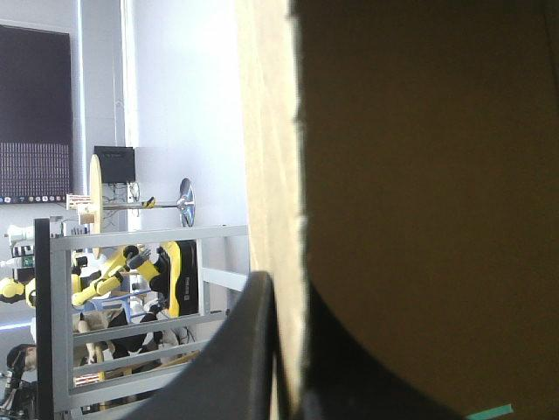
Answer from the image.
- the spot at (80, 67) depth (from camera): 3.94 metres
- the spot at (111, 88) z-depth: 4.06 metres
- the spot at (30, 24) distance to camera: 3.77 metres
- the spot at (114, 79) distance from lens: 4.08 metres
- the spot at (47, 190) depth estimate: 3.77 metres
